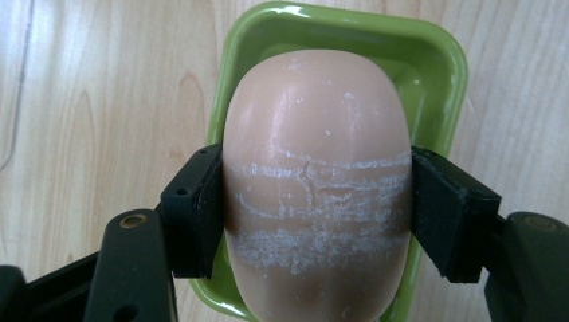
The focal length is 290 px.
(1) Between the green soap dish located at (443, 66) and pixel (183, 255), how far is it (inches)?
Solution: 4.1 in
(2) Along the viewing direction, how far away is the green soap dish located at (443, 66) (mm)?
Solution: 104 mm
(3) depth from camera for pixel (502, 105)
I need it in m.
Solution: 0.129 m
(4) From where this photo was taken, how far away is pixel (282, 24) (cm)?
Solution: 11.2 cm
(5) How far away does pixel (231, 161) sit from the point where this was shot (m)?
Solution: 0.076 m
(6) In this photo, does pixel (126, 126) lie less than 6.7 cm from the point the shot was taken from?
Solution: nope
